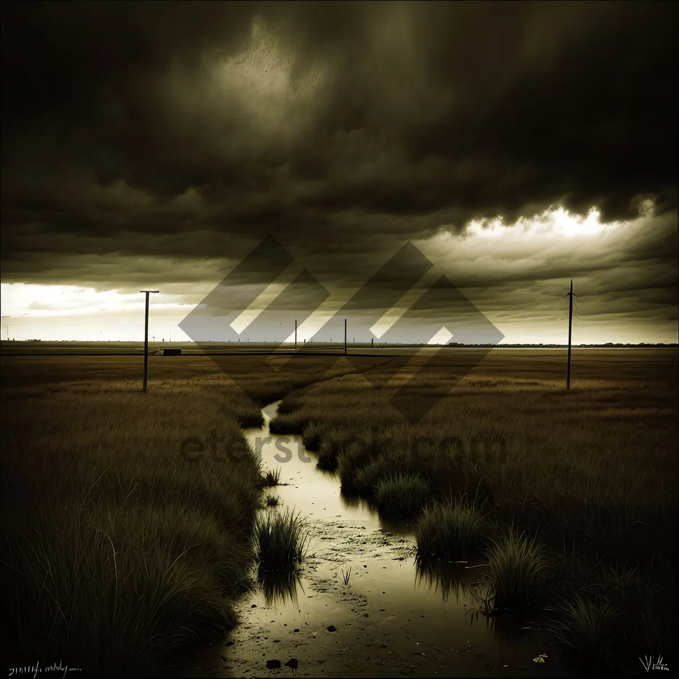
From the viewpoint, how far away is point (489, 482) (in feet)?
32.9

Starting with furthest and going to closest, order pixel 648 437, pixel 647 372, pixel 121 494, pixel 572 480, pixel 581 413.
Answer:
pixel 647 372 > pixel 581 413 > pixel 648 437 > pixel 572 480 > pixel 121 494

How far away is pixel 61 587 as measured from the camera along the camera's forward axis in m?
4.62

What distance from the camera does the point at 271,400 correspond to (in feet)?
115

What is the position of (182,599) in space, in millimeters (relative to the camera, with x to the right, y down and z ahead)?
(-1703, 2821, 5016)

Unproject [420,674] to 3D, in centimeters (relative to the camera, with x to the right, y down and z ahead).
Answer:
(80, 328, 453)

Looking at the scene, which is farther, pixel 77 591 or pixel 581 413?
pixel 581 413

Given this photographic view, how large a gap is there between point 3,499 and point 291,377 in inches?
1711

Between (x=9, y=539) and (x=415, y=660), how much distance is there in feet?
15.8

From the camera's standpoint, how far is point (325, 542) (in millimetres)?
8328

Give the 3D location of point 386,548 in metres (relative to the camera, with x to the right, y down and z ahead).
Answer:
(0.83, 3.66, 8.12)

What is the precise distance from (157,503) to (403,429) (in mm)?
10319

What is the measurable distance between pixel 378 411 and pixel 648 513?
15171mm

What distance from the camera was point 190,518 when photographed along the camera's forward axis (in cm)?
706

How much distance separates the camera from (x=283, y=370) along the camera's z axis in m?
64.0

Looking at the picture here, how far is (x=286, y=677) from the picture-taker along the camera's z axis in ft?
14.6

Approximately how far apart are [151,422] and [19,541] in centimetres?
1160

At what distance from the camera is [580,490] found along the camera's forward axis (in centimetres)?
878

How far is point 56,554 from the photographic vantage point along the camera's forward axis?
4.89 m

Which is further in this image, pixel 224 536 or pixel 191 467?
pixel 191 467

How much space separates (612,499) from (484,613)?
385cm

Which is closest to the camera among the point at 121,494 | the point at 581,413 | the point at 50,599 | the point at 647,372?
the point at 50,599

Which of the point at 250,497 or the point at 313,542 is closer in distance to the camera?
the point at 313,542
